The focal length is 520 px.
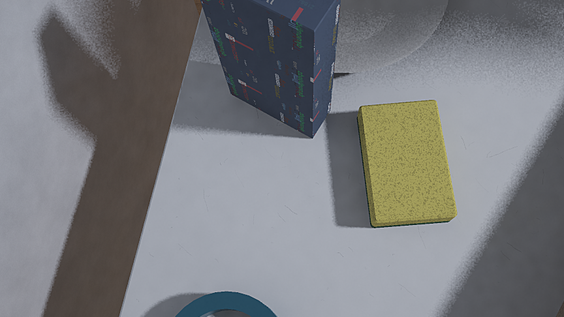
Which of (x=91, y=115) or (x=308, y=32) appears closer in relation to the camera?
(x=308, y=32)

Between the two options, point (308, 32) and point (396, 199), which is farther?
point (396, 199)

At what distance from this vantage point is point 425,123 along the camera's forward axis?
449 mm

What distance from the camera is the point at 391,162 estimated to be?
43.9 centimetres

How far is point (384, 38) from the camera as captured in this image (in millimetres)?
497

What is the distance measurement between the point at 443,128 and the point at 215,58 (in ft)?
0.748

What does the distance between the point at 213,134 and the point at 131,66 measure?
0.672ft

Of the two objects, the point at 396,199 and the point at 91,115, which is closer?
the point at 396,199

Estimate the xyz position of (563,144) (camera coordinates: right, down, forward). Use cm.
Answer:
(25.2, -1.3, 46.3)

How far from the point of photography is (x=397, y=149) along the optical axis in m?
0.443

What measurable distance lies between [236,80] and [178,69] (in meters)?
0.371

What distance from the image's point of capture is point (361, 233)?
44.6cm

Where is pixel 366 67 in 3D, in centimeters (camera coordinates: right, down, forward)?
(7.7, -8.3, 47.1)

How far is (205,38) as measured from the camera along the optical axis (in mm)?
516

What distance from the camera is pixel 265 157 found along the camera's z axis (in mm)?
473

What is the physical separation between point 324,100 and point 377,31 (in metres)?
0.117

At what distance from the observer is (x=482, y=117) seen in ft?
1.558

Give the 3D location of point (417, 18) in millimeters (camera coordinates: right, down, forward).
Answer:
(130, -135, 496)

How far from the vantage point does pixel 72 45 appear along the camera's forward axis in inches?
19.18

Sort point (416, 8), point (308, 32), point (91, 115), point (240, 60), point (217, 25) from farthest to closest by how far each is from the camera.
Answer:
point (91, 115) → point (416, 8) → point (240, 60) → point (217, 25) → point (308, 32)

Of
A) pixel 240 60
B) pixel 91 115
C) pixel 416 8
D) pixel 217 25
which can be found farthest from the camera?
pixel 91 115

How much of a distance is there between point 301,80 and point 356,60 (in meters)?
0.123
